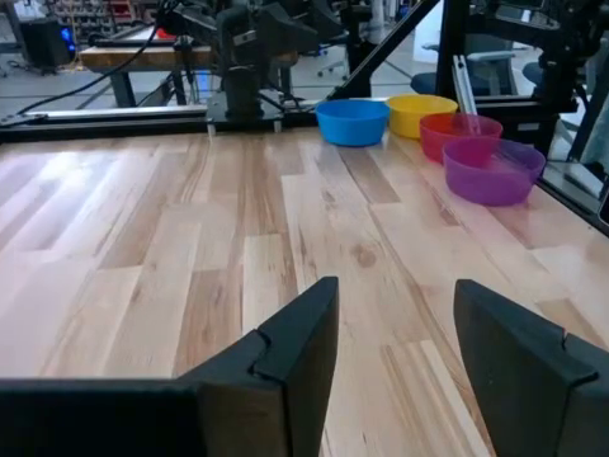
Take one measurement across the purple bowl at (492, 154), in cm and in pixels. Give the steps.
Real span ≈ 10.5 cm
Edge pixels: (445, 171), (541, 171)
Apparent span = 541 − 445 = 96 px
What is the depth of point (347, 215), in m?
0.45
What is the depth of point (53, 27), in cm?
302.7
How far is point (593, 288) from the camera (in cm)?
34.8
